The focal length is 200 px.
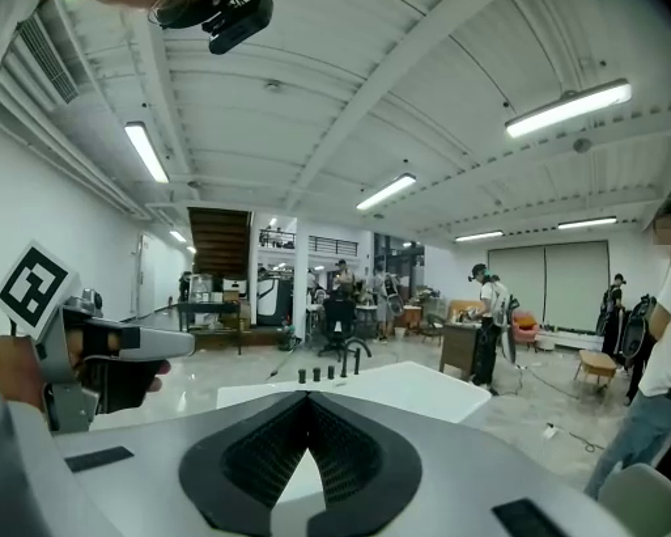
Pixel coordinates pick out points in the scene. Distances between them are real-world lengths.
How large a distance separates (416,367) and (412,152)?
239.3cm

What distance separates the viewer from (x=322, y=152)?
88.48 inches

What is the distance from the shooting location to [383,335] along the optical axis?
419.5 centimetres

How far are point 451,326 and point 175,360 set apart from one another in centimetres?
389.0

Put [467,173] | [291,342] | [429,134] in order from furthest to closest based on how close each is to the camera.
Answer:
[291,342]
[467,173]
[429,134]

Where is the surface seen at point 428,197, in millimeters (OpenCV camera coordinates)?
(1654, -1286, 3386)

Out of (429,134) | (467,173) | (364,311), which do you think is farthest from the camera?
(364,311)

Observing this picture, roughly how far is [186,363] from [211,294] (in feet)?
6.03

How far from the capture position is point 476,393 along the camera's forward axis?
37.06 inches

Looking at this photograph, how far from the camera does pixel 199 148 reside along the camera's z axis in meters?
2.03

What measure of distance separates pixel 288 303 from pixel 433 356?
10.069 ft

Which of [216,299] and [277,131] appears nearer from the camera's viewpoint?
[277,131]

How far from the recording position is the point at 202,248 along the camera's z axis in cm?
411.8

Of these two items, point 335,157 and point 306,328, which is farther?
point 306,328

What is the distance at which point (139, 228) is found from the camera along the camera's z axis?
317.9cm

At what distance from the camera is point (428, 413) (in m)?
0.79

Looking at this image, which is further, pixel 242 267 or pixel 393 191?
pixel 242 267

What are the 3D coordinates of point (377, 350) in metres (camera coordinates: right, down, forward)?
(0.818, 1.530, 3.543)

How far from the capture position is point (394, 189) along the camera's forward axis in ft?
8.69

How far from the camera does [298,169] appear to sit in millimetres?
2769

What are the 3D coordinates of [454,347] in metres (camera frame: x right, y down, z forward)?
(1.596, 0.995, 2.317)

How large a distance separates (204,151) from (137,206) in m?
1.85

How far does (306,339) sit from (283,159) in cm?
319.2
